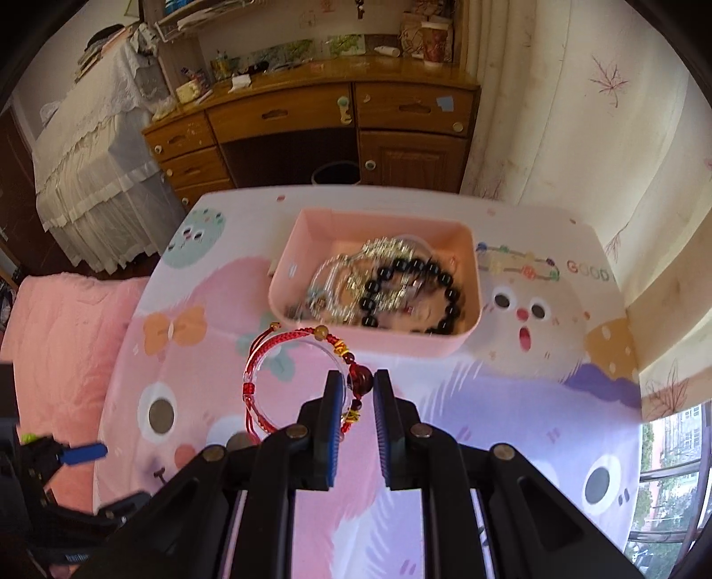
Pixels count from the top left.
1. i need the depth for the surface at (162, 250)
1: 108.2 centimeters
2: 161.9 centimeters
1: 108.2 centimeters
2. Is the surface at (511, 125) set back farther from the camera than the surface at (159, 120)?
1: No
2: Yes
1: No
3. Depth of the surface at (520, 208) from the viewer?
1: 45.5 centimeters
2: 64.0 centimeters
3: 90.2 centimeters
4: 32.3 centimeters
4: 32.3 centimeters
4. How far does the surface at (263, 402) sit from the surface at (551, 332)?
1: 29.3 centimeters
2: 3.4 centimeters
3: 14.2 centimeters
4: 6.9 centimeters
1: 29.3 centimeters
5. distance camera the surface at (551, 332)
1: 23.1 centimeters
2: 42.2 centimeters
1: 23.1 centimeters
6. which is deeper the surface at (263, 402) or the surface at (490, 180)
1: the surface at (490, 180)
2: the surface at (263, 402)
1: the surface at (490, 180)
